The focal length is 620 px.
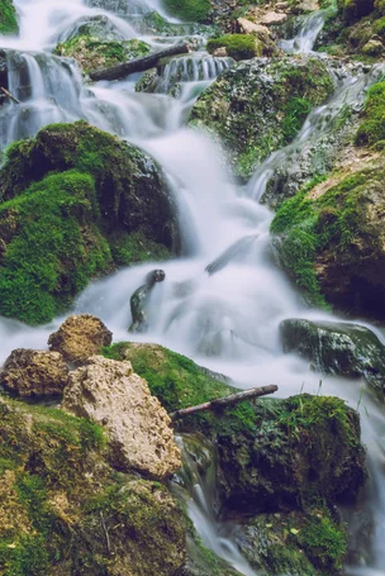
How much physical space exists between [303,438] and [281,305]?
102 inches

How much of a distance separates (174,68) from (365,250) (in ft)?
20.6

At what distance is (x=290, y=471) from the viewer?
13.2ft

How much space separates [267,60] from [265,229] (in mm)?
3672

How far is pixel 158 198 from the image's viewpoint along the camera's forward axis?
7.48 metres

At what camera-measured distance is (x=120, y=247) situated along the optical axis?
23.4ft

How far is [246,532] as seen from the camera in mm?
3720

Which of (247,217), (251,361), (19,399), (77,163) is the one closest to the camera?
(19,399)

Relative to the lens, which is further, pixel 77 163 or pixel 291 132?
pixel 291 132

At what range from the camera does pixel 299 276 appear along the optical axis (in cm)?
684

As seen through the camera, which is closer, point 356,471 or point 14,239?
point 356,471

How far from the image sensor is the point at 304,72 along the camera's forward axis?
32.1 ft

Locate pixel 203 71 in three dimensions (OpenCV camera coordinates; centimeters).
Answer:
(19, -384, 1115)

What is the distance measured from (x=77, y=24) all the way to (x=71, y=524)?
14198mm

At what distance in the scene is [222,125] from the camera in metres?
9.50

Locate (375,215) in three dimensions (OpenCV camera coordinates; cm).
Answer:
(189, -74, 649)

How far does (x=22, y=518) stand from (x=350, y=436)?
2.46 meters

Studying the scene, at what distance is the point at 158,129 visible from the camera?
9.75 meters

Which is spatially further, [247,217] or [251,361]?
[247,217]

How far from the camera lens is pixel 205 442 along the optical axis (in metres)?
3.95

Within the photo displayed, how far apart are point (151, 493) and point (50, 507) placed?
49 cm

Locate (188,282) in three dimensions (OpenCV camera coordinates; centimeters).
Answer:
(-5, -5, 666)

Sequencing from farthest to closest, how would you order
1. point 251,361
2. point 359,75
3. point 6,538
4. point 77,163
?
1. point 359,75
2. point 77,163
3. point 251,361
4. point 6,538
